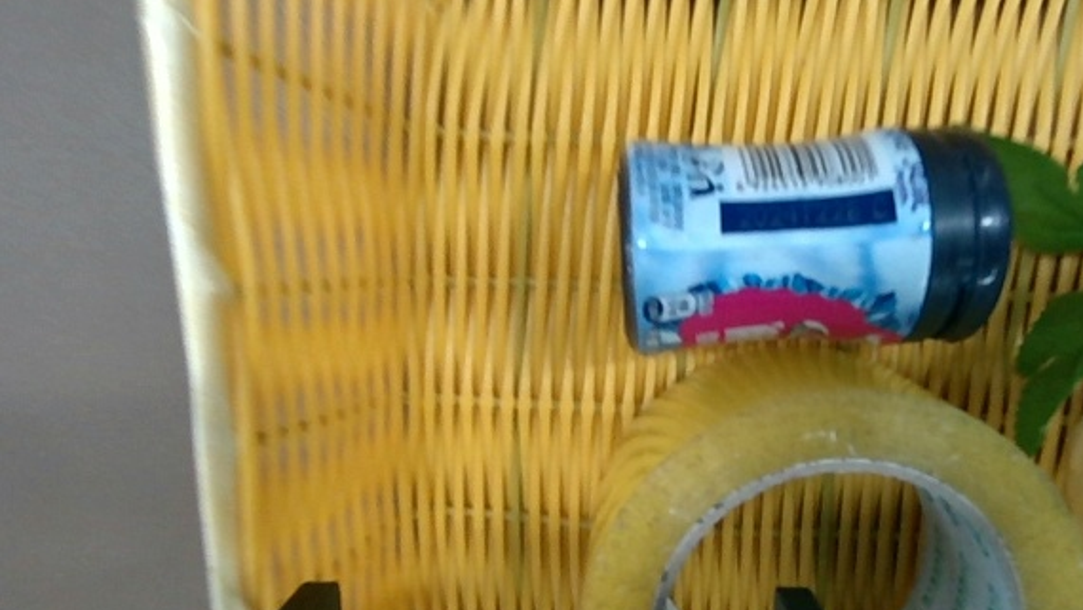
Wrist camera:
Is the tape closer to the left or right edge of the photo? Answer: right
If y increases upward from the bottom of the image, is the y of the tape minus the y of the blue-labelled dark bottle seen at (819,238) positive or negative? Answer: negative
